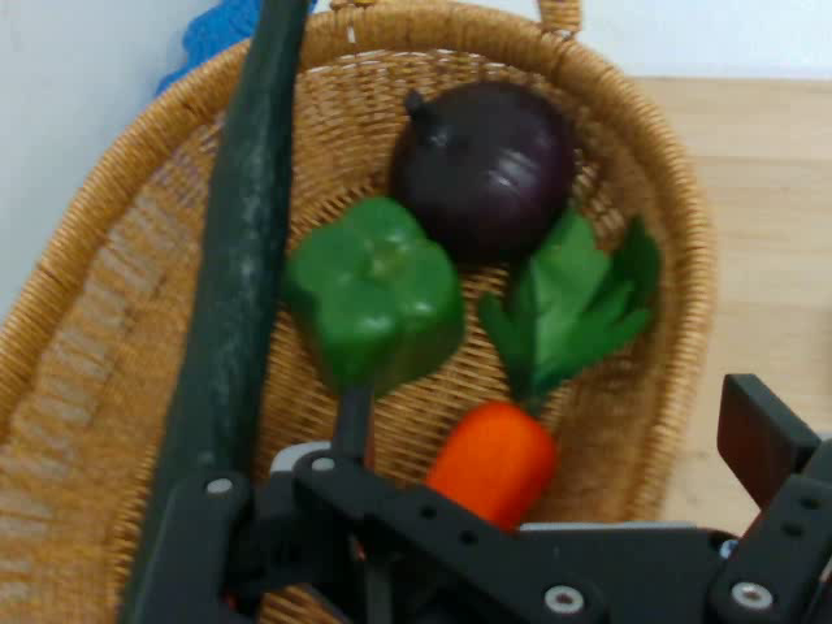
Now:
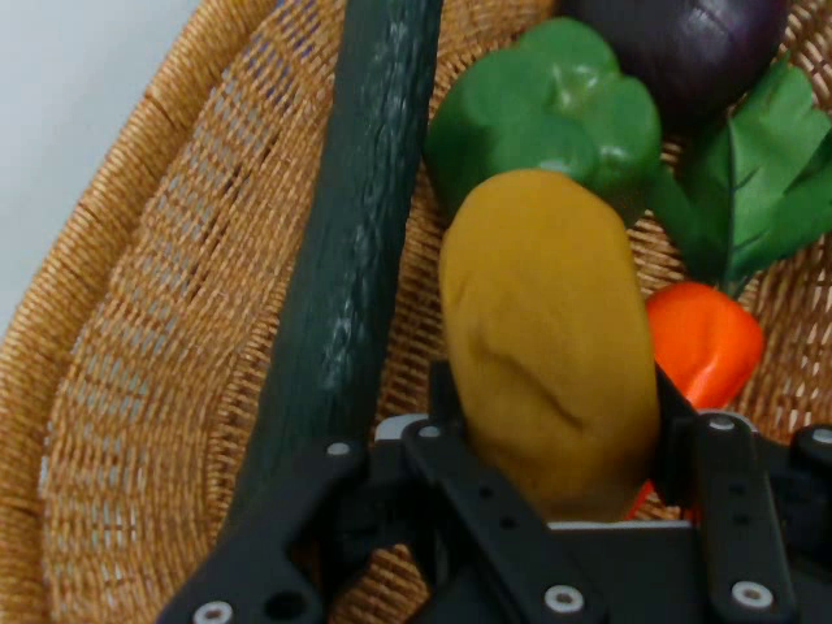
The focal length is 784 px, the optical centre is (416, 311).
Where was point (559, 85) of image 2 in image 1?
[372, 255]
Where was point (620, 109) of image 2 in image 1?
[422, 272]
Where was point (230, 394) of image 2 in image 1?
[125, 511]
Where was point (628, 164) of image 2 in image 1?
[430, 314]
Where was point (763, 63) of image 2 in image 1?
[556, 213]
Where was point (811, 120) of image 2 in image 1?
[594, 259]
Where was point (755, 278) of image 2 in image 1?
[562, 386]
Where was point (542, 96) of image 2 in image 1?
[358, 266]
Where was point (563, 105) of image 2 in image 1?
[375, 272]
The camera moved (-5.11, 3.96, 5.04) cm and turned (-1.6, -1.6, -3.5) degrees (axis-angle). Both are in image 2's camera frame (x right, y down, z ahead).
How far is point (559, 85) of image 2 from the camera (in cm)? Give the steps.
Match in image 1: (372, 255)
Lens distortion: small
Without the rotation = (372, 255) rotated by (1.6, 1.6, 3.5) degrees = (398, 231)
Shift in x = 398 − 559 = -161 px
Pixels from centre = 398 − 416 = -18 px
Depth = (focal length × move right − pixels from centre × move ahead) ÷ shift = (784 × (-5.11) − (-18) × 5.04) ÷ (-161) = (-4006.24 − (-90.72)) ÷ (-161) = -3915.52 ÷ (-161) = 24.3 cm
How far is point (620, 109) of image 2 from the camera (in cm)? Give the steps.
Match in image 1: (422, 272)
Lens distortion: small
Without the rotation = (422, 272) rotated by (1.6, 1.6, 3.5) degrees = (447, 251)
Shift in x = 447 − 620 = -173 px
Pixels from centre = 447 − 416 = 31 px
Depth = (focal length × move right − pixels from centre × move ahead) ÷ shift = (784 × (-5.11) − 31 × 5.04) ÷ (-173) = (-4006.24 − 156.24) ÷ (-173) = -4162.48 ÷ (-173) = 24.1 cm
